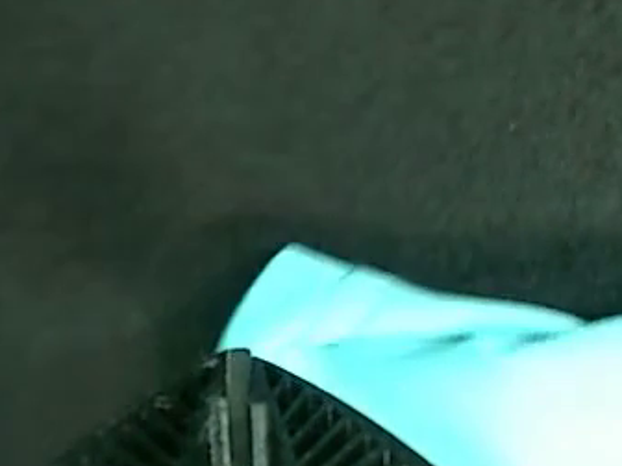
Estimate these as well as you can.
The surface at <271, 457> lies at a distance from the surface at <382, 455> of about 1.7 cm.
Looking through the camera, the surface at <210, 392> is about 12.2 cm away.
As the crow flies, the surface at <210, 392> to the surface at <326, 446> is 2.4 cm.
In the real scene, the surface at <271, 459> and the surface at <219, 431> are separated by 0.9 cm, point to point.
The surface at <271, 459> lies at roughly 11.2 cm from the camera.
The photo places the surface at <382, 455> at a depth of 10.3 cm.
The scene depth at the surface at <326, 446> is 10.5 cm.
